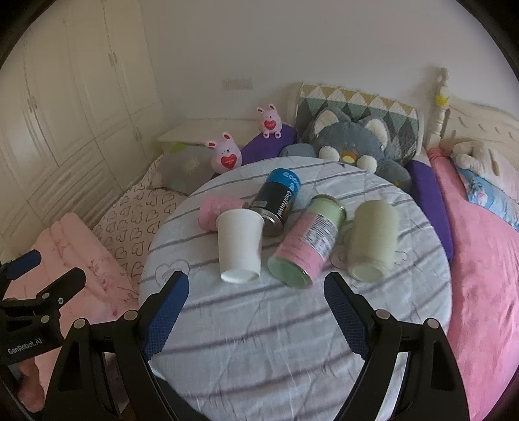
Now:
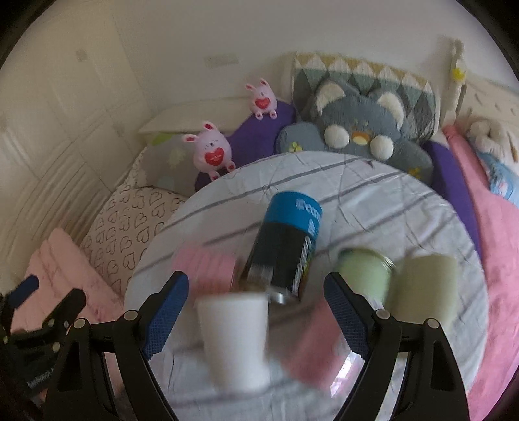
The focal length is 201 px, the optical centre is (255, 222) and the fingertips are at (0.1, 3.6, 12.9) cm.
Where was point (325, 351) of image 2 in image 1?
[296, 241]
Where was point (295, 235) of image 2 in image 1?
[281, 188]
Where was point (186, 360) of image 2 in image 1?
[199, 272]
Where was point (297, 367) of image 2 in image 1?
[279, 252]
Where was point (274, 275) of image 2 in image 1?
[267, 205]
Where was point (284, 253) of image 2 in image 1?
[273, 195]
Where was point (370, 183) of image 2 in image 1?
[340, 175]
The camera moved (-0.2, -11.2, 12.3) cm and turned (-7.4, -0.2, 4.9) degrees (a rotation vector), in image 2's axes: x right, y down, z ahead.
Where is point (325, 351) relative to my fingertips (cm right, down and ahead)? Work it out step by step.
Match in image 1: (296, 241)
Lens distortion: too large to triangulate
Depth by eye: about 12.4 cm
Right of the camera: about 5.4 cm
Down from the camera: about 10.0 cm
Offset = (right, down, depth) - fingertips = (5.4, 10.0, 12.4) - (0.1, 3.6, 12.9) = (5.3, 6.4, -0.5) cm
Is that point where the fingertips would close? no
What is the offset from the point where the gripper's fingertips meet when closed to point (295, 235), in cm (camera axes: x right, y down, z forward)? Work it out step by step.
Match in image 1: (281, 188)
Lens distortion: small
Corrected for the turn = (281, 188) rotated by (7.4, 0.2, -4.9) degrees = (278, 158)
Shift in y = 158 - 235 = -77 px
Pixels from centre = 158 - 222 = -64 px
Depth = (focal length * move down - pixels from centre * move ahead) / shift = (201 * (-11.2) - (-64) * 12.3) / (-77) = (-2251.2 - (-787.2)) / (-77) = -1464 / (-77) = 19.0 cm
Right of the camera = (x - centre x) * depth / focal length = (295 - 255) * 19.0 / 201 = 3.8 cm
Down from the camera = (y - centre y) * depth / focal length = (235 - 222) * 19.0 / 201 = 1.2 cm
Offset = (right, down, depth) - fingertips = (3.8, 1.2, 19.0) - (0.1, 3.6, 12.9) = (3.7, -2.4, 6.1) cm
Is that point where the fingertips would close? no
